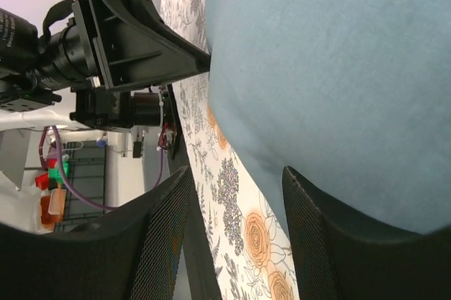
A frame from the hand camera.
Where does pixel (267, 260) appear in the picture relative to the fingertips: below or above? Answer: Below.
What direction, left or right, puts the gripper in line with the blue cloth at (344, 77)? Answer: Right.
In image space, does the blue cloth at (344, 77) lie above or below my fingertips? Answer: Above.
